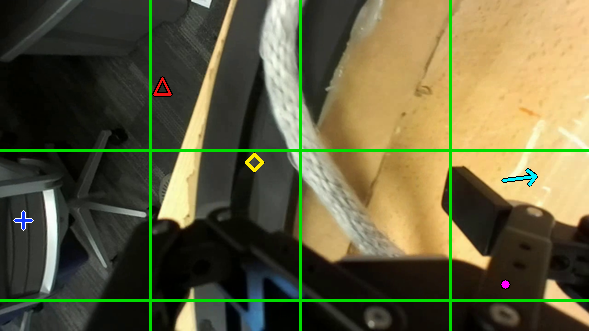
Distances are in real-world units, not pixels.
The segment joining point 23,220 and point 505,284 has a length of 1.251 meters.
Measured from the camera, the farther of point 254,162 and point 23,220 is point 23,220.
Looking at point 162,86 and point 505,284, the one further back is point 162,86.
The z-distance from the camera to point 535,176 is 0.212 meters.
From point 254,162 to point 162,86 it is 1.198 meters.
